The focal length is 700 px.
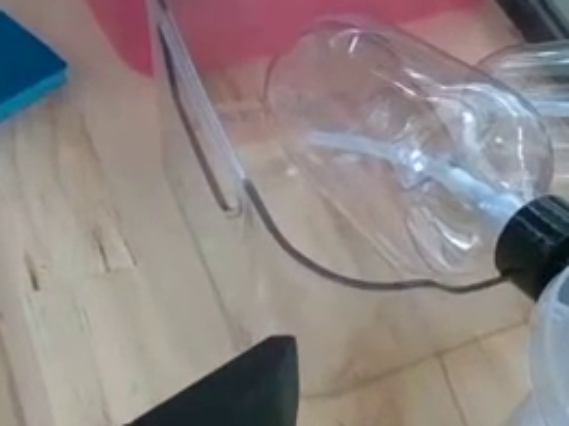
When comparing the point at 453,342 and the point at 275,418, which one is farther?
the point at 453,342

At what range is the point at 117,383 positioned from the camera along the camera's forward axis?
0.884 feet

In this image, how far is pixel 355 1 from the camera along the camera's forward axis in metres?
0.39

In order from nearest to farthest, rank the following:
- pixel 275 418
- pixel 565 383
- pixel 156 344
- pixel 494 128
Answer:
pixel 275 418
pixel 565 383
pixel 494 128
pixel 156 344

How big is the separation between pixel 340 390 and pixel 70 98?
18.3 cm

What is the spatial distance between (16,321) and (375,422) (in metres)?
0.14

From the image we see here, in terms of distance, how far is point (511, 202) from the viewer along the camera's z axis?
0.21 metres

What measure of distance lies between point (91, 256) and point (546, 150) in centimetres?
18.3

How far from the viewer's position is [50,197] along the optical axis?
31.2 cm

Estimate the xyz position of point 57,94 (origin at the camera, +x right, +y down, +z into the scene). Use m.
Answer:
(-0.102, -0.054, 0.344)

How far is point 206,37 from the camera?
348mm

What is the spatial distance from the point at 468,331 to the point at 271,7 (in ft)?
0.61

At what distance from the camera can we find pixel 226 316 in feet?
0.96

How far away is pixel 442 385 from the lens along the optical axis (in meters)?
0.29

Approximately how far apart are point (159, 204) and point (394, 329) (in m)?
0.12

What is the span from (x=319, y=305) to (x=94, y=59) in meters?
0.17

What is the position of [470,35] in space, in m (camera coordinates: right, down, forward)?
(0.117, -0.112, 0.432)

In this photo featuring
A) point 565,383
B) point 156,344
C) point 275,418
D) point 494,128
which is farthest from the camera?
point 156,344

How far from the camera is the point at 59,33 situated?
14.41 inches

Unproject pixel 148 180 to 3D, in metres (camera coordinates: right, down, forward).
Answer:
(-0.058, -0.014, 0.325)

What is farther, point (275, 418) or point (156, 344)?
point (156, 344)

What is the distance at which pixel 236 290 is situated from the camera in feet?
0.98

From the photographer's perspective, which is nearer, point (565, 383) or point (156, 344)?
point (565, 383)
